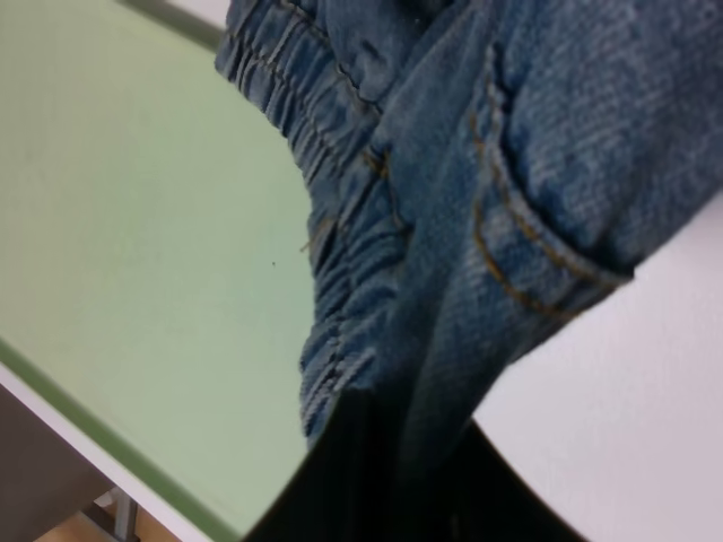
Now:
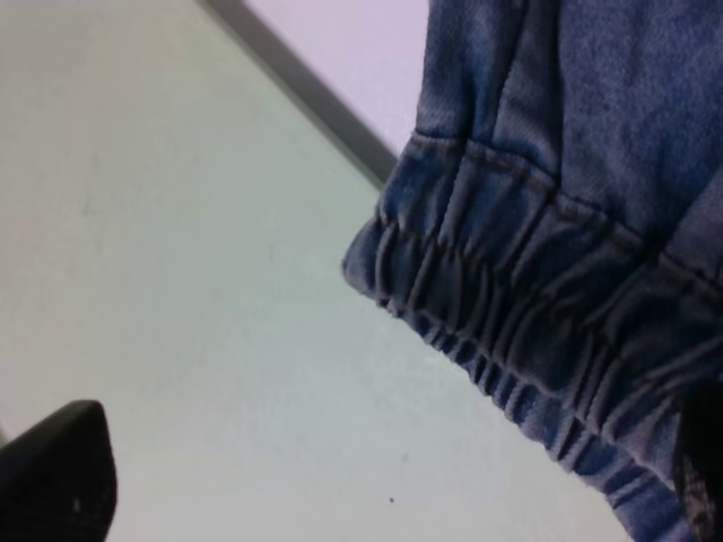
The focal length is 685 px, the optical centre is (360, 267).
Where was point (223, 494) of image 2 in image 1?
[176, 303]
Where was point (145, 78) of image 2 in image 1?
[34, 16]
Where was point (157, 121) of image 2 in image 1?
[50, 43]
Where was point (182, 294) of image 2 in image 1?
[104, 165]
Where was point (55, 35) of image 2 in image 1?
out of view
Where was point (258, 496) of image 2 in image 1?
[197, 292]
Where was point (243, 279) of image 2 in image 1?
[136, 133]
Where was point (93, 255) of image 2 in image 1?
[42, 166]
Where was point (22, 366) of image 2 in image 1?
[24, 278]
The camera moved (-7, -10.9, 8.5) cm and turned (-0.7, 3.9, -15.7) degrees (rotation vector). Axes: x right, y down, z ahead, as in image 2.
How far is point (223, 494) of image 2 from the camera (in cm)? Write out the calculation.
Same point in image 1: (176, 303)
Lens distortion: small
Without the rotation = (176, 303) rotated by (0.7, -3.9, 15.7) degrees = (124, 237)
Disparity in y = 237 - 494 = -257 px
Pixels from centre = 237 - 267 = -30 px
Depth = (focal length * move down - pixels from centre * move ahead) / disparity = (685 * (-10.9) - (-30) * 8.5) / (-257) = (-7466.5 - (-255)) / (-257) = -7211.5 / (-257) = 28.1 cm
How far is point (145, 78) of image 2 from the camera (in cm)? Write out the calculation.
Same point in image 1: (34, 16)
Lens distortion: small
Without the rotation = (34, 16) rotated by (0.7, -3.9, 15.7) degrees = (59, -90)
Disparity in y = -90 - 78 = -168 px
Pixels from centre = -90 - 267 = -357 px
Depth = (focal length * move down - pixels from centre * move ahead) / disparity = (685 * (-10.9) - (-357) * 8.5) / (-168) = (-7466.5 - (-3034.5)) / (-168) = -4432 / (-168) = 26.4 cm
